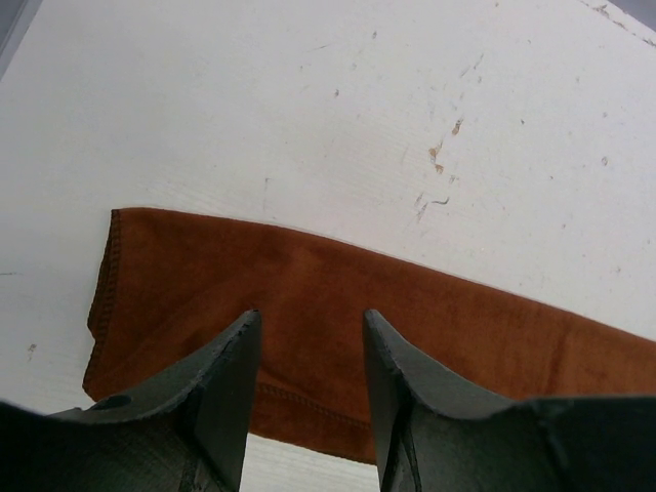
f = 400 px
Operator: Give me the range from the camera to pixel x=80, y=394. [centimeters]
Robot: It's roughly 25.2 cm from the lens.
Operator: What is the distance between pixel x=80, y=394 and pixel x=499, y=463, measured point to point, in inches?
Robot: Just about 11.3 in.
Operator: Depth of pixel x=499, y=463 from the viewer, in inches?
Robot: I'd estimate 1.6 in.
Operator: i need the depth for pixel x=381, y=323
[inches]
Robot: About 4.8 in.
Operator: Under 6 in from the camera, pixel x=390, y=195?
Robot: no
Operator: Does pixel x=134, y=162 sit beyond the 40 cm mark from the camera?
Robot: no
